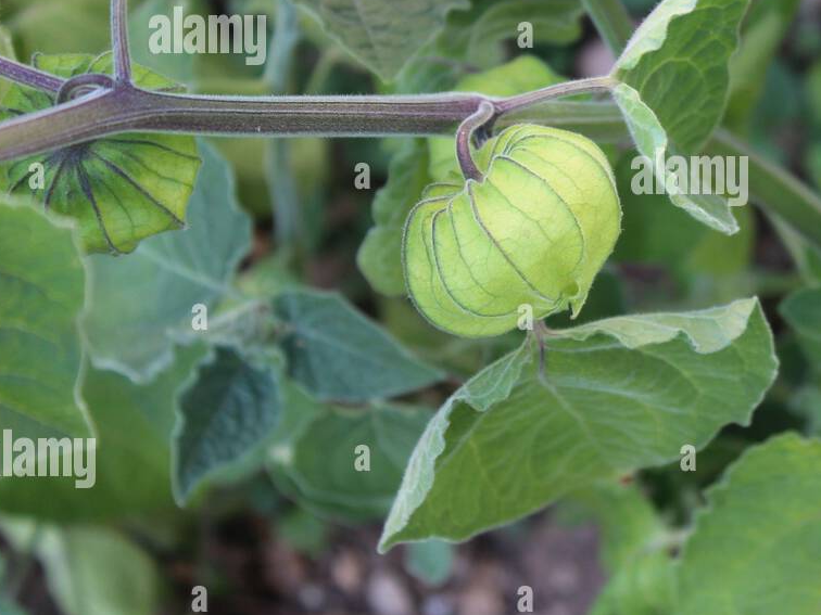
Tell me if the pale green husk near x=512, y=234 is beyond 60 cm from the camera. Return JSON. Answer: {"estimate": false}
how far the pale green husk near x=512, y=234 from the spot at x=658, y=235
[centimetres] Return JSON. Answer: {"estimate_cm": 13.3}
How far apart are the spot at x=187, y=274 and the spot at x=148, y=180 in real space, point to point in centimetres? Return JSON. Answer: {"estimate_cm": 10.8}
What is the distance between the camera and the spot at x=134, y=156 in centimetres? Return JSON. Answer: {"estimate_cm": 29.6}
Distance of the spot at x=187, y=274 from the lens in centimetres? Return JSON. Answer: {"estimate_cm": 40.1}
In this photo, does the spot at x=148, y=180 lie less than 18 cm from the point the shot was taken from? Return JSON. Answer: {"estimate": false}
